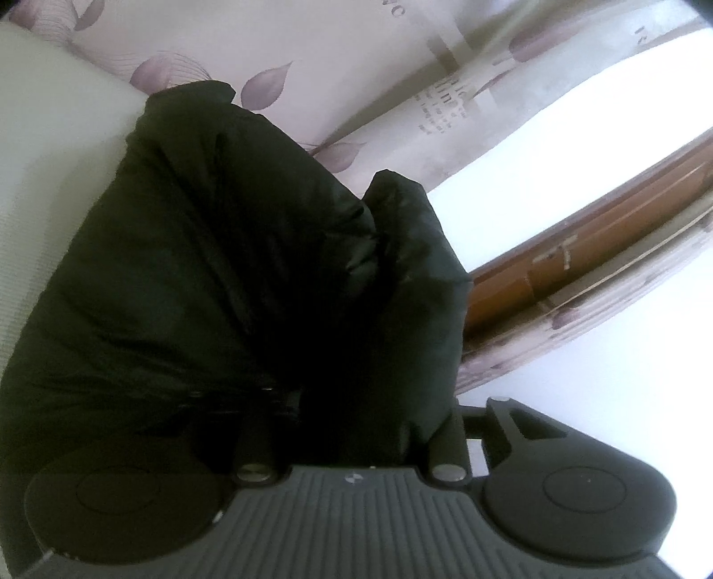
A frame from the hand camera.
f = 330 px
I want to know how far point (435, 131) is from the camera. [m]
About 0.481 m.
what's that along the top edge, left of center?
pale fabric with a leaf print
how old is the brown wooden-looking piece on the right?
can't tell its age from the photo
Compare the depth of point (481, 291) and point (554, 208). Which is farther?
Point (481, 291).
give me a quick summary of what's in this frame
A wrist or gripper camera view of a crumpled dark cloth rising in front of the gripper, with pale leaf-print fabric, a brown wooden-looking piece and bright white areas behind it.
i need the depth for point (585, 348)
[m]
About 1.500 m.
Hey, which is nearer the camera, point (399, 128) or the point at pixel (579, 250)?
Point (399, 128).
